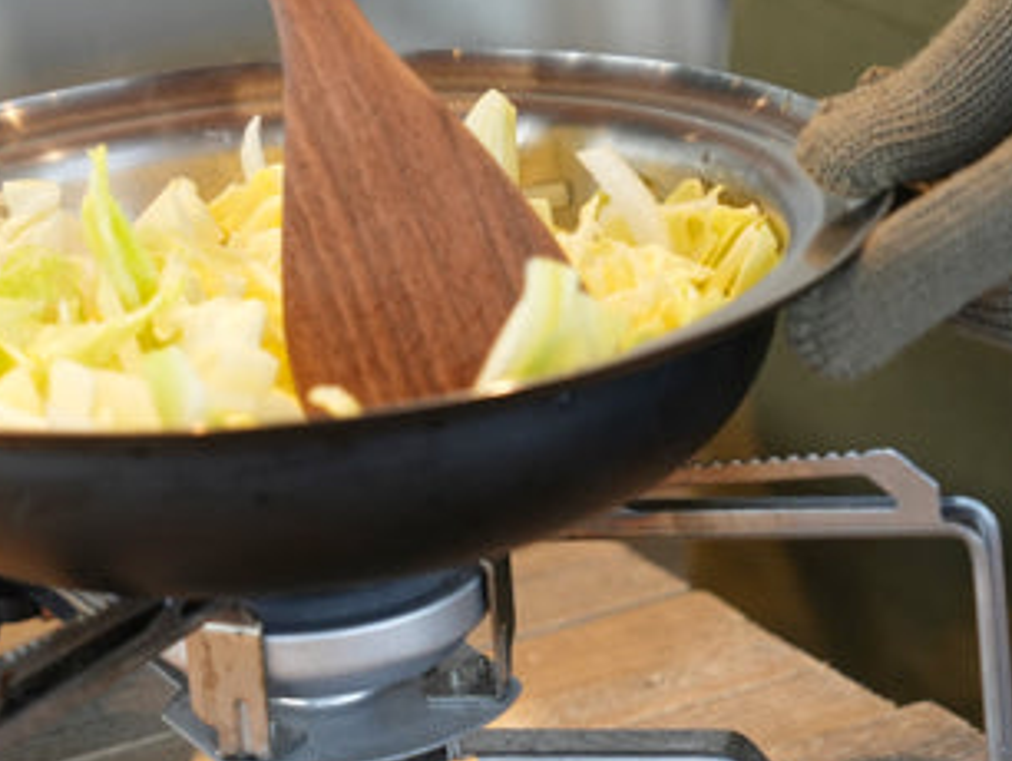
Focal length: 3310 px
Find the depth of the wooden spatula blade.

67 cm

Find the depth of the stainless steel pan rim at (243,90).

78 cm

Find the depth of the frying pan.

58 cm

